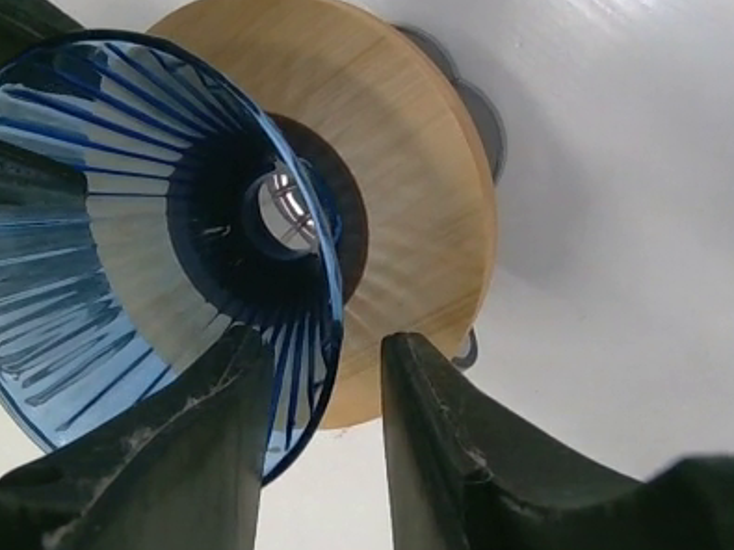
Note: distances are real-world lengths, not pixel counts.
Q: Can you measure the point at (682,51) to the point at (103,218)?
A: approximately 7.1 in
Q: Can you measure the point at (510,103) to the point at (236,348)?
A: approximately 6.4 in
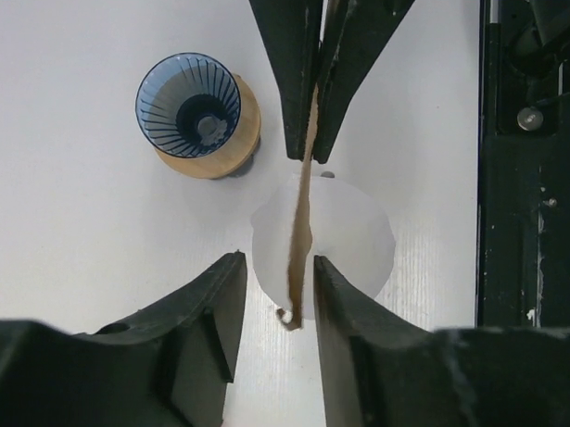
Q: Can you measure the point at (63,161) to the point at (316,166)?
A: approximately 13.5 in
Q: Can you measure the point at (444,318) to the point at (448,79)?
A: approximately 11.8 in
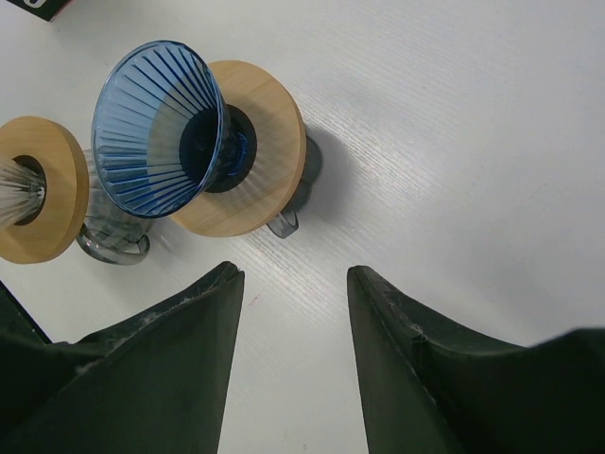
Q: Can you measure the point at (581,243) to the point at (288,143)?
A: approximately 8.6 in
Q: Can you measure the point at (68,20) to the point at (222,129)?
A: approximately 15.3 in
